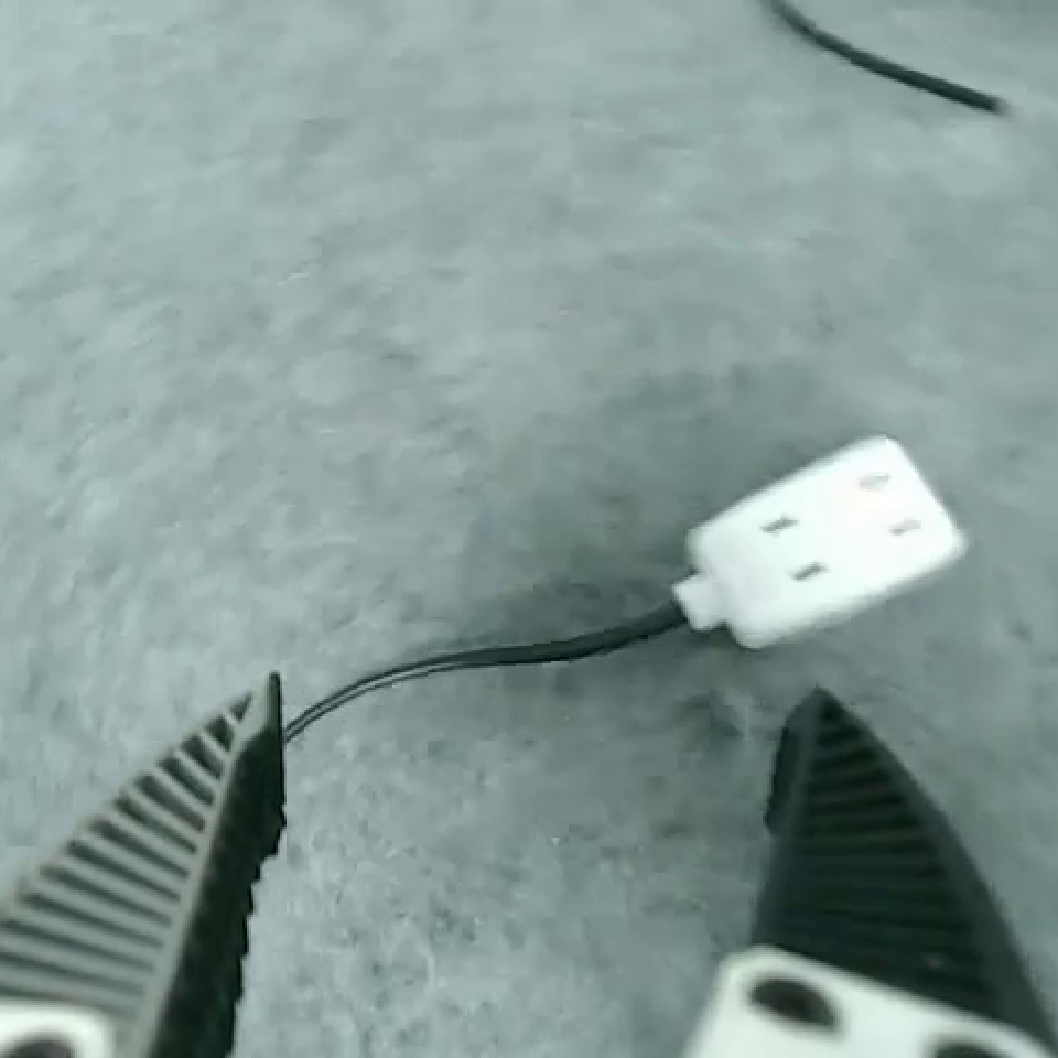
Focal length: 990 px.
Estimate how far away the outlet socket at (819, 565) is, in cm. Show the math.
Real size ≈ 3.3 cm
Edges: (776, 481), (846, 616)
Size in pixels = √((846 - 776)² + (616 - 481)²) = 152 px
Distance = focal length · real size / size in pixels = 990 · 3.3 / 152 = 21.5 cm
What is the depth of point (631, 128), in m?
0.280
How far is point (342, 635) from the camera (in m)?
0.255
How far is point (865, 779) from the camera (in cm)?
10.3
